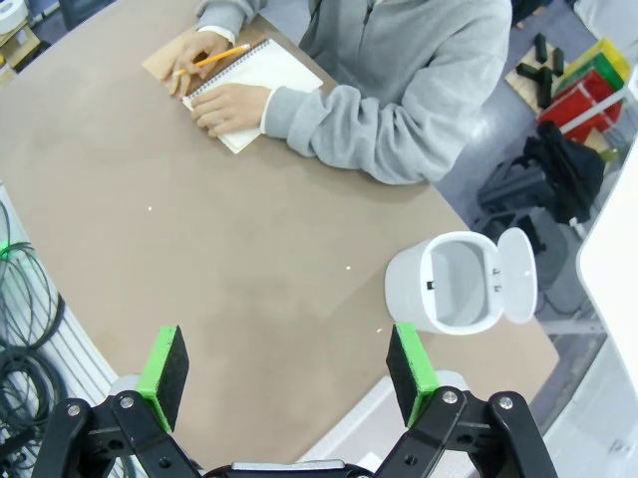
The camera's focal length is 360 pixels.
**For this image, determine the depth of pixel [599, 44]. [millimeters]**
Roughly 1606 millimeters.

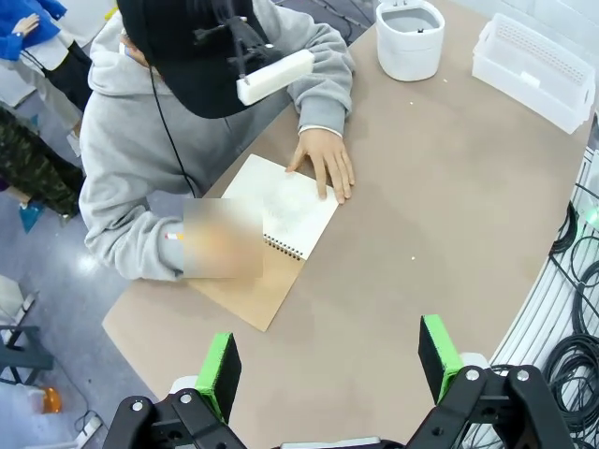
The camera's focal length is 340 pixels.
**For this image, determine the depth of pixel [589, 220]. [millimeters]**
Roughly 602 millimeters.

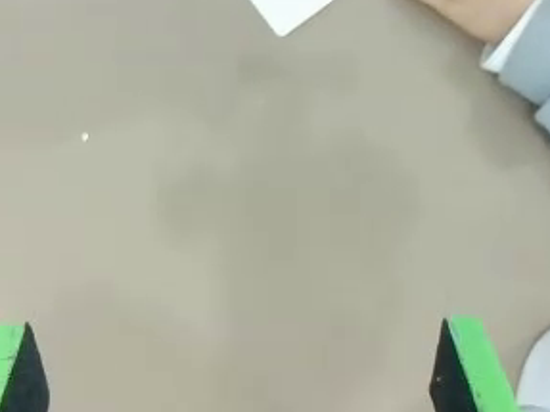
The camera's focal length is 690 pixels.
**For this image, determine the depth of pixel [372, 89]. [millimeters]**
Roughly 515 millimeters.

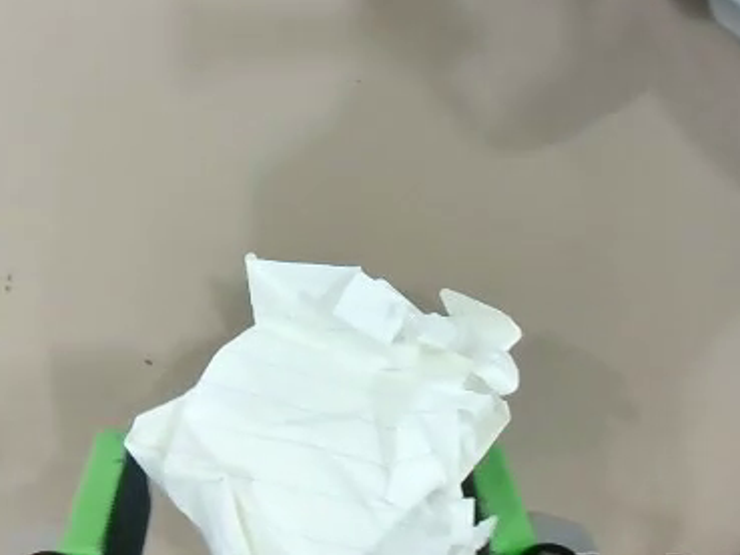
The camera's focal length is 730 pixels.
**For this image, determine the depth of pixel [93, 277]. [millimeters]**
Roughly 153 millimeters.

